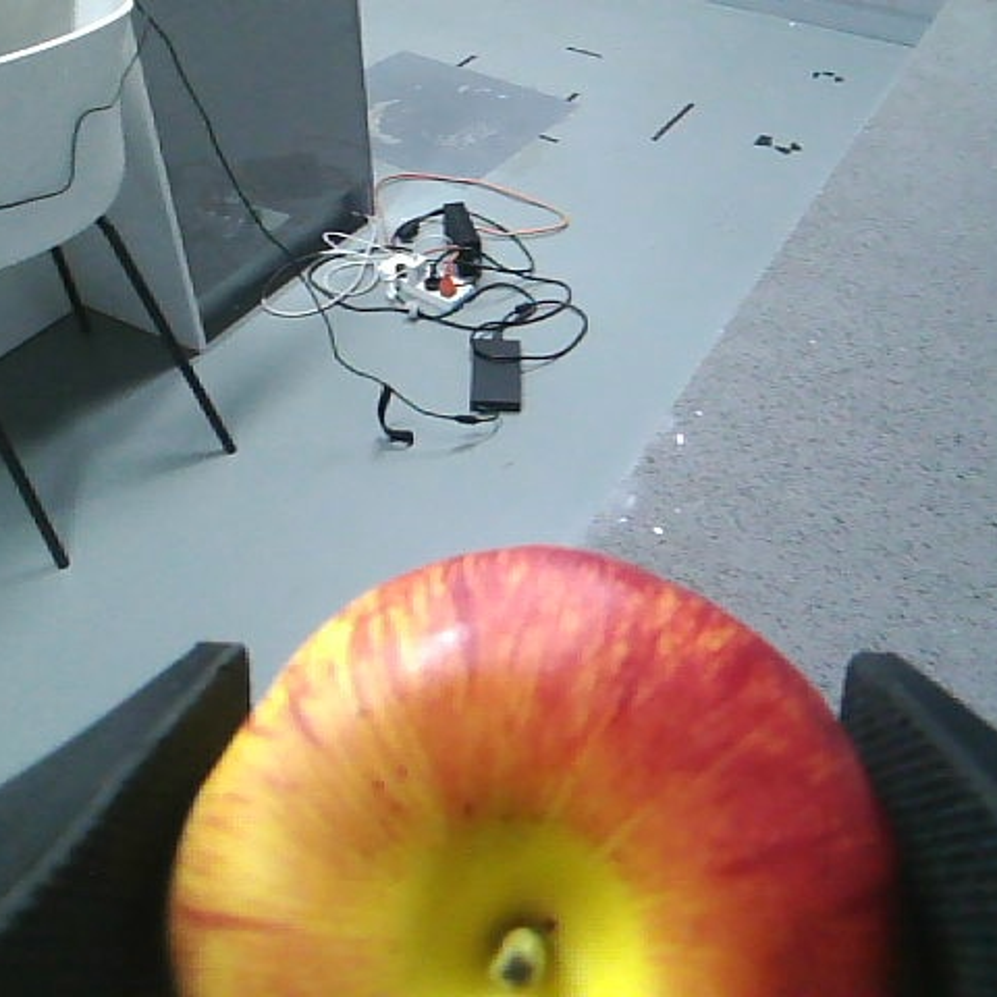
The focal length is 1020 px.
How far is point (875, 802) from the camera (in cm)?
9.6
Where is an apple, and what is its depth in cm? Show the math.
Pixel: (534, 773)
Edge pixels: (214, 771), (863, 771)
Size in pixels = 863 - 214 = 649 px
Physical size ≈ 6.0 cm
Depth = focal length · physical size / size in pixels = 1020 · 6.0 / 649 = 9.4 cm
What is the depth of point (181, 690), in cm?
10.4
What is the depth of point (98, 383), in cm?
199.9
